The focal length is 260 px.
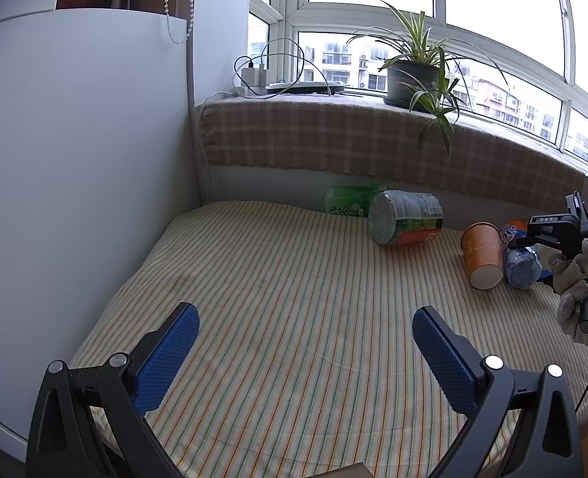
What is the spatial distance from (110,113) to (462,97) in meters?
1.359

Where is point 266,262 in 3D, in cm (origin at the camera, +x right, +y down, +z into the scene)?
(-3.7, 3.1, 35.2)

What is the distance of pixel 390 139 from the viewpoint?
1.366 feet

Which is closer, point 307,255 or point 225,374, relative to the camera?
point 225,374

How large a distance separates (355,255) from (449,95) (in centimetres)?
32.3

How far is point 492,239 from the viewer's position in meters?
0.295

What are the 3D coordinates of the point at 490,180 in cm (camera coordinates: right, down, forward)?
(39.5, -11.6, 39.8)

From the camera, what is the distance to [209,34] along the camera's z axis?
16.33 inches

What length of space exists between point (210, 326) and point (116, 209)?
23.1 centimetres

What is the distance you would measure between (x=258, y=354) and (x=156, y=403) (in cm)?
18.0

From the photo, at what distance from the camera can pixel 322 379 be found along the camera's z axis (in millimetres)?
213

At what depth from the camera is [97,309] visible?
0.281 metres

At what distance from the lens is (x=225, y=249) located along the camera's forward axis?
0.373 metres

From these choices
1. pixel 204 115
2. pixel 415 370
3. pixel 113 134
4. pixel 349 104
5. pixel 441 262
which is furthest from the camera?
pixel 204 115

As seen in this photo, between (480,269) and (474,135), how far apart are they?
26.5 centimetres

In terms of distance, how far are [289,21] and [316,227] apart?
41.04 inches

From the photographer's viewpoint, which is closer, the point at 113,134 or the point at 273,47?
the point at 113,134

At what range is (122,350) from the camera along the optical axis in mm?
216

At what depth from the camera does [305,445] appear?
0.160m

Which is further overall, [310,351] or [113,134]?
[113,134]

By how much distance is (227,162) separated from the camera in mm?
512

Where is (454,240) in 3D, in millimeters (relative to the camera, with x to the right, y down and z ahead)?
(289, 3, 401)

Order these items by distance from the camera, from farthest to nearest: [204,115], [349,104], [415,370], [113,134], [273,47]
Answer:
1. [273,47]
2. [204,115]
3. [349,104]
4. [113,134]
5. [415,370]
